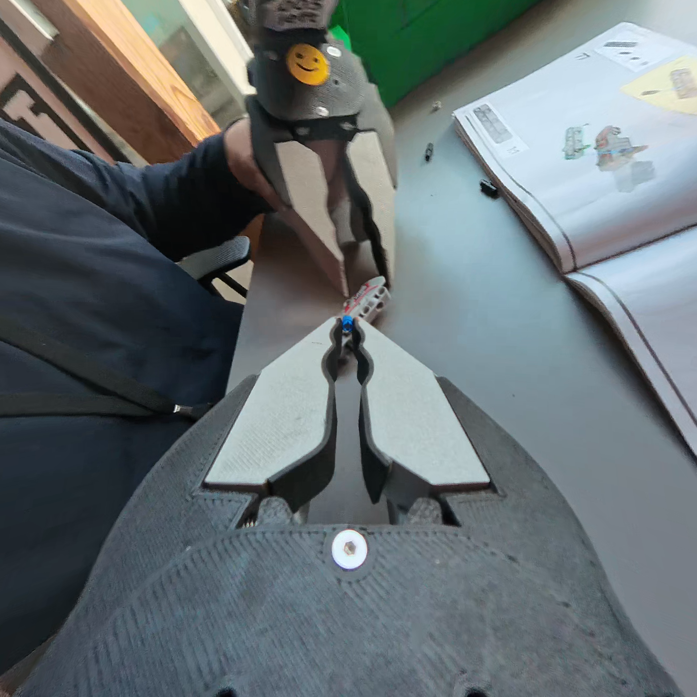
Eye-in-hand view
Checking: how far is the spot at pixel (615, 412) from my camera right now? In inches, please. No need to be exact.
Its depth is about 5 in.

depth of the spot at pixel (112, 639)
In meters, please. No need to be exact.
The spot at pixel (112, 639) sits about 0.04 m away.

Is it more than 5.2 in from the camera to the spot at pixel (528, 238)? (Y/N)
Y

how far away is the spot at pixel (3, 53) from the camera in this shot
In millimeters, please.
It's 501 mm away.

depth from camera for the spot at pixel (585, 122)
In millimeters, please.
187 mm from the camera.

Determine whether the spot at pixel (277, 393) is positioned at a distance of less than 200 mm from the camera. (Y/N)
Y

